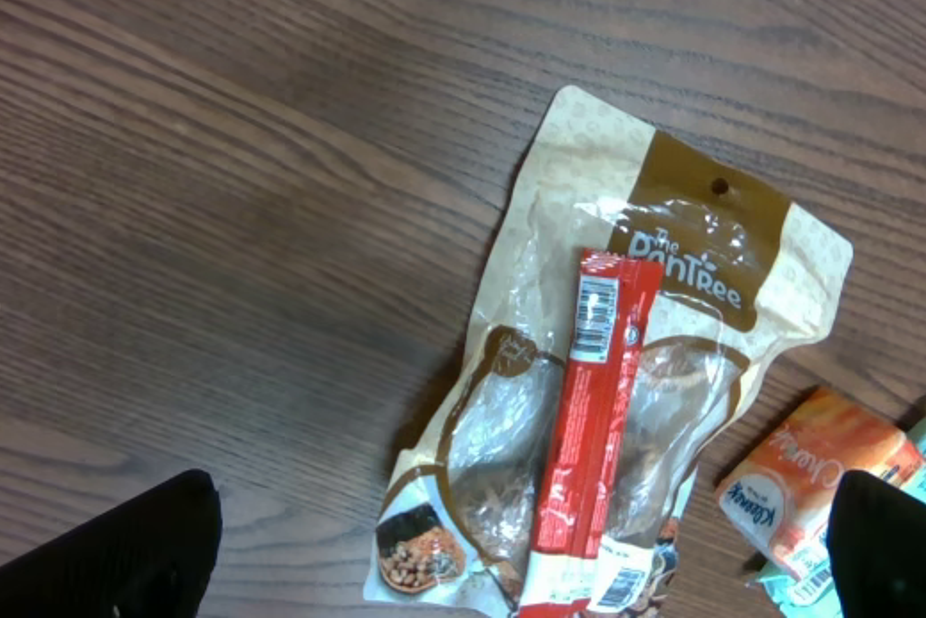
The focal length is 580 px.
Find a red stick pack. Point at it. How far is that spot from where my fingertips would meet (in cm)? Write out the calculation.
Where the fingertips would meet: pixel (509, 503), depth ≈ 9.5 cm
Red stick pack: pixel (617, 278), depth ≈ 22.1 cm
Forward = object depth - fingertip depth = 22.1 - 9.5 = 12.6 cm
Right of the fingertips ≈ 4.0 cm
Down from the fingertips ≈ -4.1 cm
Distance = sqrt(forward^2 + right^2 + down^2) = sqrt(12.6^2 + 4.0^2 + (-4.1)^2) = 13.8 cm
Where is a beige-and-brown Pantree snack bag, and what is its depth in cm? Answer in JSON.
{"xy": [622, 193], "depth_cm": 23.0}
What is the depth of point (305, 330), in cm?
24.2
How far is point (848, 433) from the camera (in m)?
0.247
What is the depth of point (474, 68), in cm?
22.9
